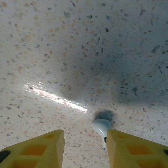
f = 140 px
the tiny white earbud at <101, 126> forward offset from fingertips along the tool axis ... 0.7 inches
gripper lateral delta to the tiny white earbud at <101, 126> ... right by 0.5 inches
